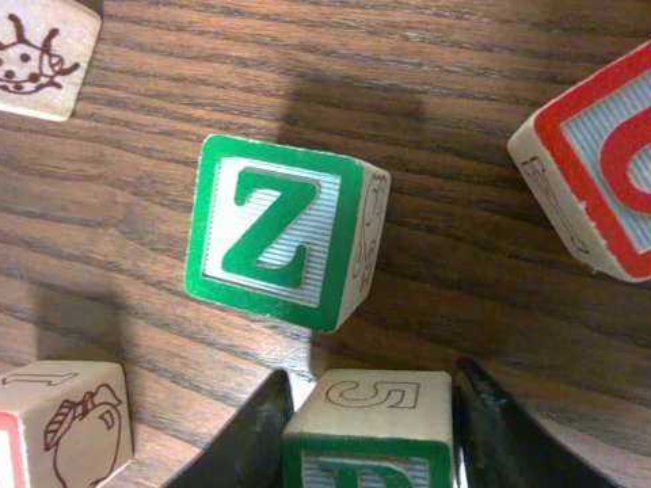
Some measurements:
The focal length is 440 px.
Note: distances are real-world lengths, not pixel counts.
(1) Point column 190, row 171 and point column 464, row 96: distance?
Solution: Somewhere around 6.9 cm.
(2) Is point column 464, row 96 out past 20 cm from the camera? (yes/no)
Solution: No.
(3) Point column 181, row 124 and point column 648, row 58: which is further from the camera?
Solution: I'd go with point column 181, row 124.
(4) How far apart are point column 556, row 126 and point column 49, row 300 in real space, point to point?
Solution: roughly 13.4 cm
